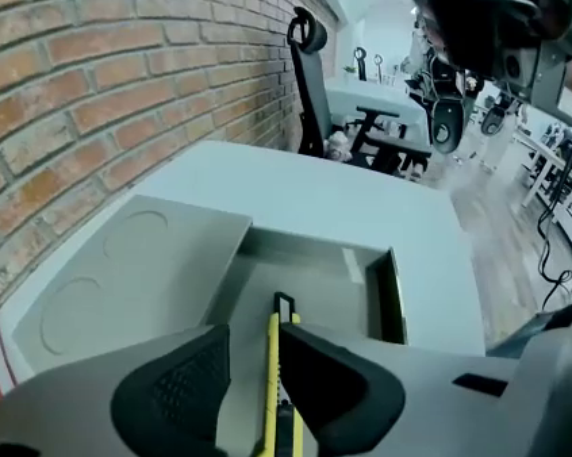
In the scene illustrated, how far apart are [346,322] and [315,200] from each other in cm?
18.9

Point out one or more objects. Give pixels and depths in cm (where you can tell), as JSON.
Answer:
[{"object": "knife", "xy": [280, 402]}, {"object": "tray floor", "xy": [337, 280], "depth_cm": 22.4}]

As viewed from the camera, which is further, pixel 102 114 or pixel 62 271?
pixel 102 114

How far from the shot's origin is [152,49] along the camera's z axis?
258 millimetres

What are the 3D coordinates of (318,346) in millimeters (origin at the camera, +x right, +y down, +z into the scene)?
(15, 51, 82)

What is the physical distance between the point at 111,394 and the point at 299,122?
1479 mm

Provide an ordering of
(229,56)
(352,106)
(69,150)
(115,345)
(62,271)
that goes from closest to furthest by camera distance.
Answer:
(115,345) → (62,271) → (69,150) → (229,56) → (352,106)

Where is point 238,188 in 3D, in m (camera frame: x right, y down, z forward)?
(-0.079, -0.068, 0.334)

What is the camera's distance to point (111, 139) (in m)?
0.257

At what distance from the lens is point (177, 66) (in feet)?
1.085

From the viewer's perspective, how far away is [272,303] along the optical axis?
199mm

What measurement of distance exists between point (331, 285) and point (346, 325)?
0.044 meters

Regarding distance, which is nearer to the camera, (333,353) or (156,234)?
(333,353)

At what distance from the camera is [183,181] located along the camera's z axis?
34.5cm

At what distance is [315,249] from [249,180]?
0.194 metres

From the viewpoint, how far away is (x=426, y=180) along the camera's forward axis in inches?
80.44

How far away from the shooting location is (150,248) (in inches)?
6.94

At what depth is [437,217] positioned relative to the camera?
0.318 meters
